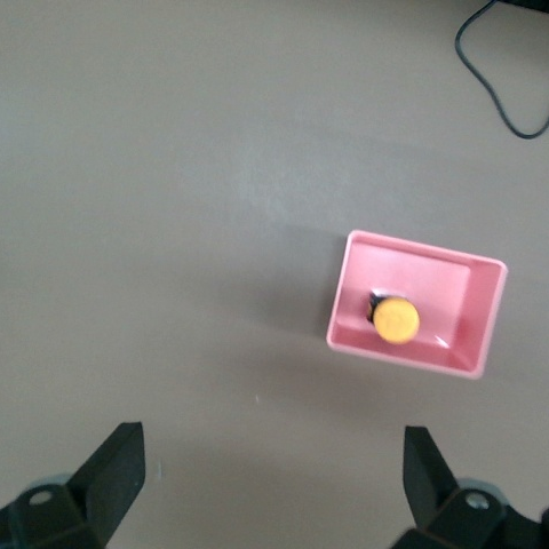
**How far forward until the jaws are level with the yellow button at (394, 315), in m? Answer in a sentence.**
Only counting the approach direction, the yellow button at (394, 315) is forward of the fingertip plane by 0.23 metres.

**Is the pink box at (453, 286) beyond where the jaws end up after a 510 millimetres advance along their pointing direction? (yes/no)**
no

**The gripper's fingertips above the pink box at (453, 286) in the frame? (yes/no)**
No.

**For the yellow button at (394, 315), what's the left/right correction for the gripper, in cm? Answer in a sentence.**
The horizontal offset in the image from the tool tip to the yellow button at (394, 315) is 9 centimetres right.

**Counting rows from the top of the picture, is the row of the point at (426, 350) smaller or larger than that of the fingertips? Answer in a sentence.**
The row number is smaller for the point at (426, 350).

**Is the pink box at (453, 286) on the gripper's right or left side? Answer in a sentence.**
For alignment with the pink box at (453, 286), the direction of travel is right.

